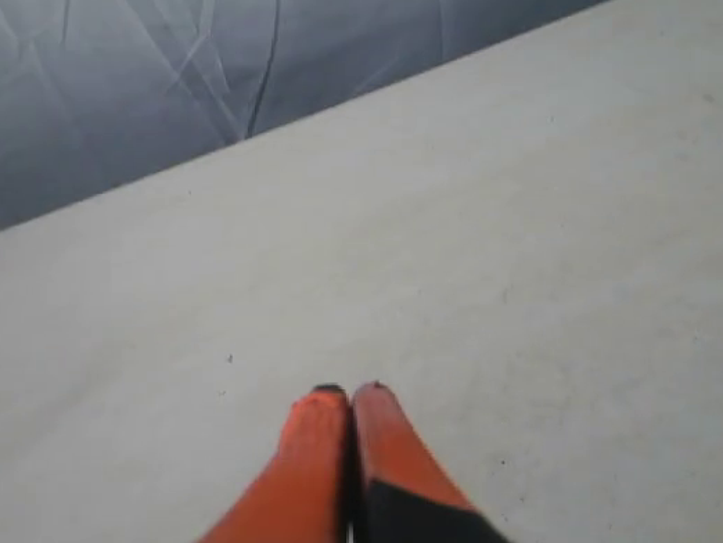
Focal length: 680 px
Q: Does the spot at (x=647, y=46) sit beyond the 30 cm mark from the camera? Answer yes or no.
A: yes
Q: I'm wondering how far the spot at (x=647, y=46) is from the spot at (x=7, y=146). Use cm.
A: approx 60.1 cm
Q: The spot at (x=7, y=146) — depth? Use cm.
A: The camera is 62.4 cm from the spot at (x=7, y=146).
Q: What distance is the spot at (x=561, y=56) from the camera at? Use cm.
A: Roughly 65.1 cm.
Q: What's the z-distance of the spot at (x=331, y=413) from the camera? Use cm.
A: Depth: 10.3 cm.
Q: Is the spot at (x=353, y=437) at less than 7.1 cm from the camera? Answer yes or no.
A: no
